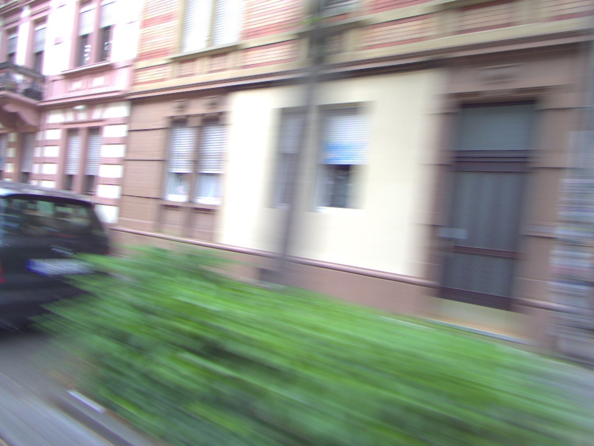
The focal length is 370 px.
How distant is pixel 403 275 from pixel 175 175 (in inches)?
239

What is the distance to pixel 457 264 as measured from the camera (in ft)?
18.9

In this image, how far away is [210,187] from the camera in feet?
27.6

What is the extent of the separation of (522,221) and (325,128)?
405 centimetres

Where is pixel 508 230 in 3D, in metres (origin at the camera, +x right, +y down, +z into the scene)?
(3.11, 0.10, 5.47)

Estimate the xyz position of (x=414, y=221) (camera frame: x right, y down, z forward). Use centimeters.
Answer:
(188, -2, 590)

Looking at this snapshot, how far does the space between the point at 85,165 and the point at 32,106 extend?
299 cm

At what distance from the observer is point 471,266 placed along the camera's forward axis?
18.5ft

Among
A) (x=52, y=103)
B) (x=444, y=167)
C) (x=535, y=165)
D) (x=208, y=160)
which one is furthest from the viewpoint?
(x=52, y=103)

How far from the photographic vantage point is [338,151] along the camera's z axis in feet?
22.3

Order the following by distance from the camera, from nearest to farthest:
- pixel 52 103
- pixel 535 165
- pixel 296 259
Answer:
pixel 296 259 → pixel 535 165 → pixel 52 103

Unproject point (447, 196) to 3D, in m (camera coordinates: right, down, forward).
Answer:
(2.36, -0.39, 5.85)

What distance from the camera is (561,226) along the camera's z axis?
493cm

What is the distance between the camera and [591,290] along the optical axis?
4.71m

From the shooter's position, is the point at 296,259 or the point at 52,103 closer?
the point at 296,259

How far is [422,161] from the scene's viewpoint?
19.4 ft

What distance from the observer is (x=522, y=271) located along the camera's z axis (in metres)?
5.31

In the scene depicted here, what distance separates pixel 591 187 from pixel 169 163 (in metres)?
8.18

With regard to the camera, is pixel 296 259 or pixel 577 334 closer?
pixel 296 259

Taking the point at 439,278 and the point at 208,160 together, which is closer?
the point at 439,278

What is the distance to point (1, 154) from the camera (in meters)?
13.7

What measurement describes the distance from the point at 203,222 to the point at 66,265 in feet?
14.9

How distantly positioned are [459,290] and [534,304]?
3.22 ft
